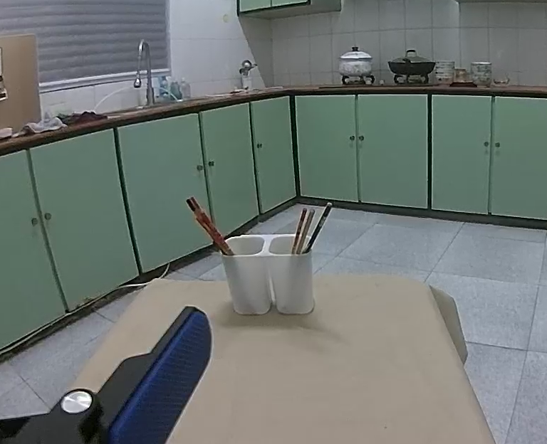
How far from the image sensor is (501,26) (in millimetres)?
2333

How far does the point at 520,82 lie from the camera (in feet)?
7.80

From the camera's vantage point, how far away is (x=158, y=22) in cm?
250.1

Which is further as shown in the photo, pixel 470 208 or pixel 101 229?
pixel 470 208

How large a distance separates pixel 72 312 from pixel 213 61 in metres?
1.97

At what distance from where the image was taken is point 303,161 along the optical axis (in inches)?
115.98

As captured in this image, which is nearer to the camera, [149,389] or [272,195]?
[149,389]

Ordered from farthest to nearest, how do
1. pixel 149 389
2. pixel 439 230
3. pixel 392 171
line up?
pixel 392 171 → pixel 439 230 → pixel 149 389

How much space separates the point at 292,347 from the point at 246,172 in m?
1.96

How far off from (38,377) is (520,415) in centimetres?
160.2

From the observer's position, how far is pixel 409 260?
2.04 meters

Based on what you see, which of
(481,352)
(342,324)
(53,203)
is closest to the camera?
(342,324)

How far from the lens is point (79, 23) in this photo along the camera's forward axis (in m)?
2.07

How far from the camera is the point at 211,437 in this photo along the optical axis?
0.50 meters

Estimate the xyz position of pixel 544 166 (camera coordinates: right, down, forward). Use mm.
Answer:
(1442, -288, 2013)

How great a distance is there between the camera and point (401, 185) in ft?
8.45

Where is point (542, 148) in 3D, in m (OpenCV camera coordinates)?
(1.417, -0.383, 1.988)

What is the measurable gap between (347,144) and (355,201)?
37.3cm

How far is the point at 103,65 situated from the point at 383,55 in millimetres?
1902

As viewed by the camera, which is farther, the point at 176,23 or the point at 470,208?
the point at 176,23

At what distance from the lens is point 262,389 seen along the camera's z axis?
1.907 feet

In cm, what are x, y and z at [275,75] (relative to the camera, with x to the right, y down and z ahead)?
(-1.6, -119.2, 347.7)

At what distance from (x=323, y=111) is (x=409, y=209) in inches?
32.75
